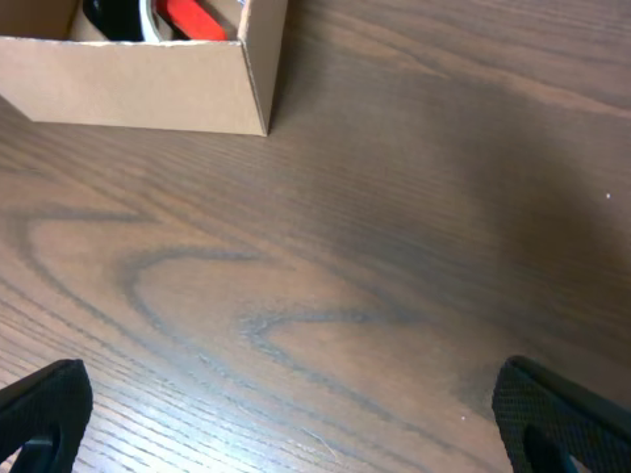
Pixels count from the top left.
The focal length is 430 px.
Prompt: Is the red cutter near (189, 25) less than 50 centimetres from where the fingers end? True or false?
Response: True

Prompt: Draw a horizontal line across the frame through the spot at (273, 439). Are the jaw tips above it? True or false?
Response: True

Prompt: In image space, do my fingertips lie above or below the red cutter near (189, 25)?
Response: Below

